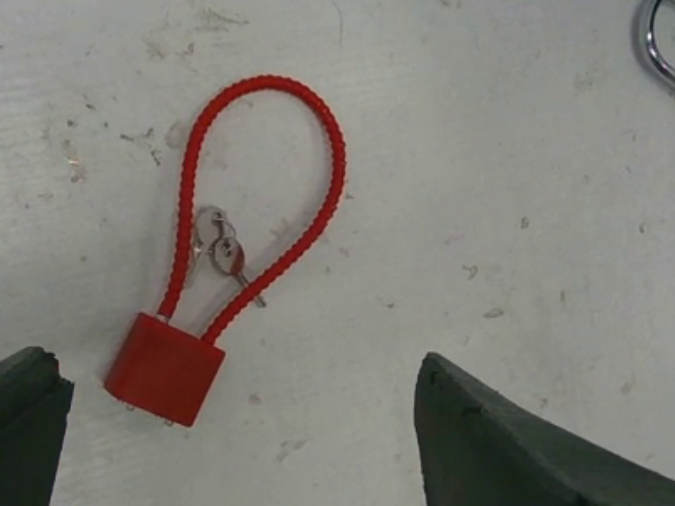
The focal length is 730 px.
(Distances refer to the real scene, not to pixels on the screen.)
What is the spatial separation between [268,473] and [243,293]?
76 millimetres

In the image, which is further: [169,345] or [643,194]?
[643,194]

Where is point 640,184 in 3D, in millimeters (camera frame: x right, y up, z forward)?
(151, 34, 386)

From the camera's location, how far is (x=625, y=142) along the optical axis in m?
0.379

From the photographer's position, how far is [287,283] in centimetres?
29.0

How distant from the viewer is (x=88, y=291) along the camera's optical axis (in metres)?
0.252

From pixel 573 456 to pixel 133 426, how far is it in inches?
7.97

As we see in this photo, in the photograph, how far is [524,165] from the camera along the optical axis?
1.142 feet

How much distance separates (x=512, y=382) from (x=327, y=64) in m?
0.169

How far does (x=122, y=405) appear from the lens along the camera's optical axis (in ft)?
0.851

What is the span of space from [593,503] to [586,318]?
1.019 ft

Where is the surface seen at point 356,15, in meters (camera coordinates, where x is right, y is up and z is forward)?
(0.007, 0.096, 0.303)

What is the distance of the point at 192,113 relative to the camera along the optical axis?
27.0 centimetres

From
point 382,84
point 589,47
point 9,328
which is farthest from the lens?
point 589,47

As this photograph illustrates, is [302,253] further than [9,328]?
Yes

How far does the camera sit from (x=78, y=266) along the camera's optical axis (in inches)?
9.86

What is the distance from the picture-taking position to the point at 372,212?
0.309 m

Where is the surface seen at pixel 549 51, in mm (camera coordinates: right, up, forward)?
(97, 93, 353)

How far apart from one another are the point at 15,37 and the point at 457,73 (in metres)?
0.183

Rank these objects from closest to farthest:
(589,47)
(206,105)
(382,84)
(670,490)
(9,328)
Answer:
(670,490) → (9,328) → (206,105) → (382,84) → (589,47)

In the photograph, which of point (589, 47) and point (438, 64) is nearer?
point (438, 64)

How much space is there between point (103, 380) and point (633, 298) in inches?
10.58

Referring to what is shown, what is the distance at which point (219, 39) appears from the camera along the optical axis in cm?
27.4
